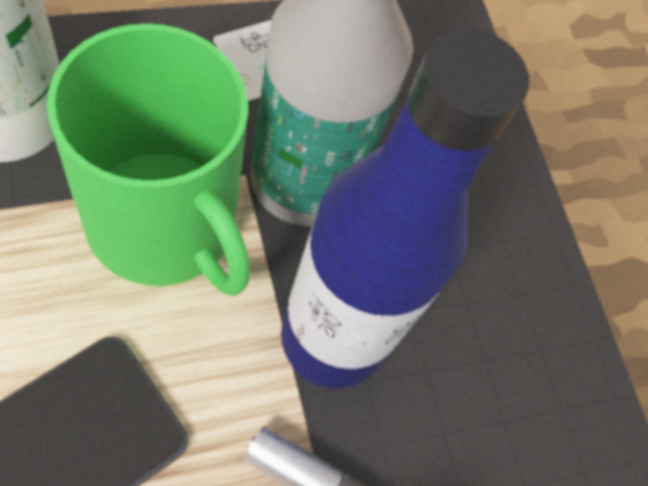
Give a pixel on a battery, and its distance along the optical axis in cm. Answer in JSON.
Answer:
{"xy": [313, 479], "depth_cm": 35.6}

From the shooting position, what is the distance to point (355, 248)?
26.8 cm

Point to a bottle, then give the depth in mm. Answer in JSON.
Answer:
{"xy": [331, 71], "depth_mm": 322}

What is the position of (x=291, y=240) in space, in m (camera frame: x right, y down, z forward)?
(-0.019, -0.001, 0.434)

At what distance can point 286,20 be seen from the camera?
32.8 cm

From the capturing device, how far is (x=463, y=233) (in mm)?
272

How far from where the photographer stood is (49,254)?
406 mm

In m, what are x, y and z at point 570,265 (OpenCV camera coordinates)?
(0.150, 0.014, 0.456)

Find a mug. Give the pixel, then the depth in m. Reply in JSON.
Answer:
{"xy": [154, 132], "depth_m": 0.420}

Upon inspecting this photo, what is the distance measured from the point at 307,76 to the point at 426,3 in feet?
0.787

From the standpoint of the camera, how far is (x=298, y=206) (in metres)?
0.419

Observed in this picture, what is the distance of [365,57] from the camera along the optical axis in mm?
320

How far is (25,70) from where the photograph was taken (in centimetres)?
37.5

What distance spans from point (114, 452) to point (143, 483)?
2.1cm

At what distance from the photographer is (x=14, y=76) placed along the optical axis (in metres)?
0.371
